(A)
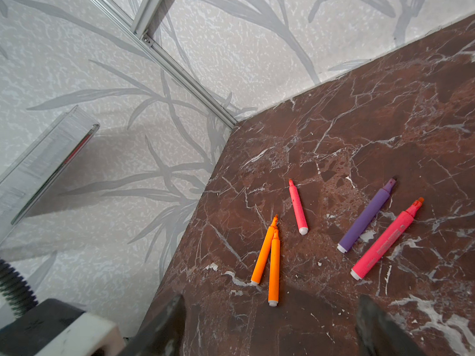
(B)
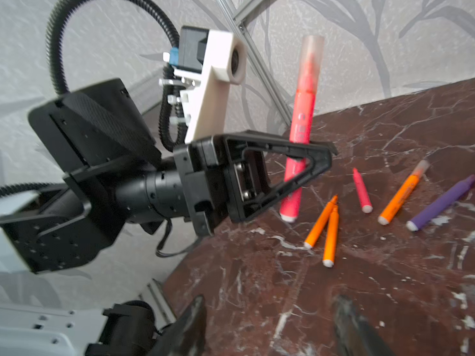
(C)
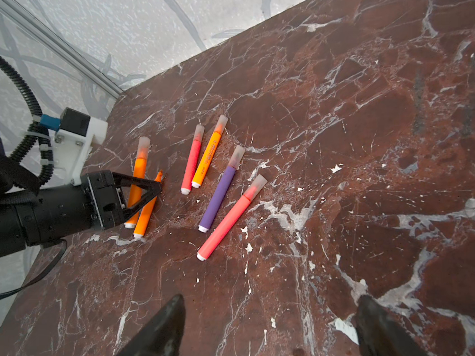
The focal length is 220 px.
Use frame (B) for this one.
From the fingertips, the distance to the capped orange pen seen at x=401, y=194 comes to 340 mm.
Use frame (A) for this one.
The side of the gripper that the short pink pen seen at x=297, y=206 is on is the right.
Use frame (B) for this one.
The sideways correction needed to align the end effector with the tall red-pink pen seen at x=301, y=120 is 27 mm right.
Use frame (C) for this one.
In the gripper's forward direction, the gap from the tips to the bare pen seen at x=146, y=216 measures 253 mm.
